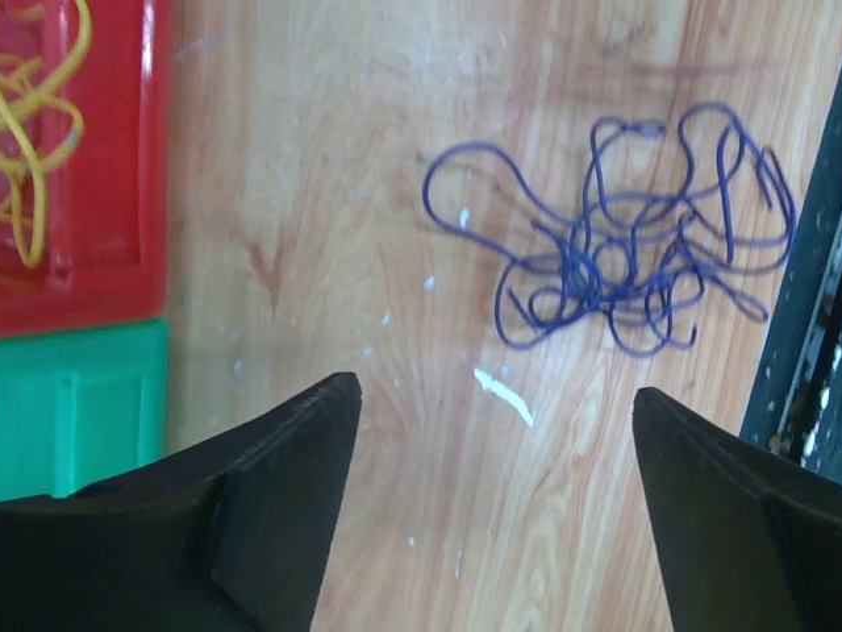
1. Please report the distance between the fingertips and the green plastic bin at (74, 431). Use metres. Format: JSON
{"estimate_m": 0.114}
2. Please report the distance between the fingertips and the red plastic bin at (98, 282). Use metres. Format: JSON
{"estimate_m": 0.106}
